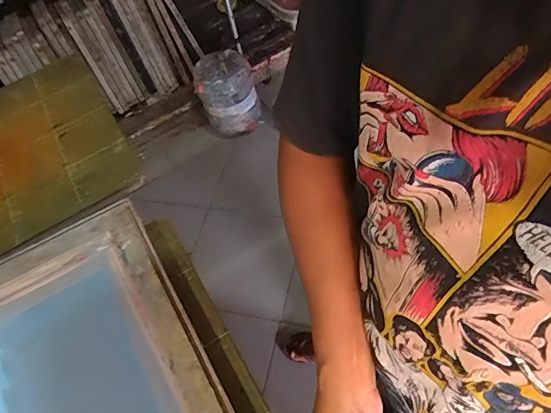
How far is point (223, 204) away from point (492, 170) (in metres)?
1.562

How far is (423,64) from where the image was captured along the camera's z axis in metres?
0.241

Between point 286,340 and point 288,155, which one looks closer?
point 288,155

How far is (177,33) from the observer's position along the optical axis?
1.776 metres

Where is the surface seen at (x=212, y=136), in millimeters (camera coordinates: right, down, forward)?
(-273, -302, 1872)

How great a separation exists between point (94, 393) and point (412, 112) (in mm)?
466

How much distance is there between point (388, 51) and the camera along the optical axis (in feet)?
0.847

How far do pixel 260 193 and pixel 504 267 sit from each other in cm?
155.5

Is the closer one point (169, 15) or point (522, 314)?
point (522, 314)

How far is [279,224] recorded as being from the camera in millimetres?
1777

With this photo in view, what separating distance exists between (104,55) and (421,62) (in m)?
1.708

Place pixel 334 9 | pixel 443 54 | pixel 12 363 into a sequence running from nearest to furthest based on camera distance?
1. pixel 443 54
2. pixel 334 9
3. pixel 12 363

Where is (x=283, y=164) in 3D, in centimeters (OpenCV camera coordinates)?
(0.8, -4.1, 42.4)

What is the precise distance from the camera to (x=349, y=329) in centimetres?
40.6

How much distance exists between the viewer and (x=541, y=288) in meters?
0.245

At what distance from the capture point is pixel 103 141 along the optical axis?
2.595ft

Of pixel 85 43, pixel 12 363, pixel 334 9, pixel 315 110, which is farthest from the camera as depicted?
pixel 85 43

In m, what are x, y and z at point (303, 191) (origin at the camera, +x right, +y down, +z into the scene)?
(0.026, -0.014, 0.418)

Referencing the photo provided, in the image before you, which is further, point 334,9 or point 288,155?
point 288,155

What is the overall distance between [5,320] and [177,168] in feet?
4.301

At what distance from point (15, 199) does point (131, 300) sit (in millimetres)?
275

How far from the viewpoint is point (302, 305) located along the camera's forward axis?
4.681ft

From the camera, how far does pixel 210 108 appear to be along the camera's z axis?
1.727 metres
